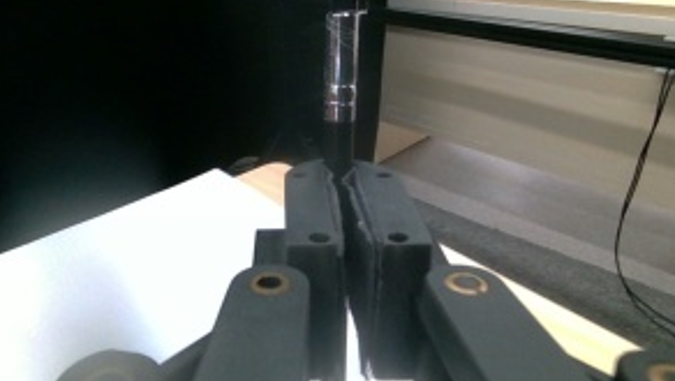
The spot at (61, 236) sits 1.8 feet from the camera.
The spot at (223, 81) has a depth from the camera of 5.0 feet.
Along the camera's viewing axis, the spot at (662, 255) is 4.8 feet out.
The scene depth at the spot at (197, 202) is 2.0 feet.
The spot at (641, 275) is at a depth of 4.9 feet.
The spot at (662, 255) lies at a distance from the spot at (195, 5) of about 4.8 feet.
The spot at (195, 5) is at a depth of 4.5 feet.
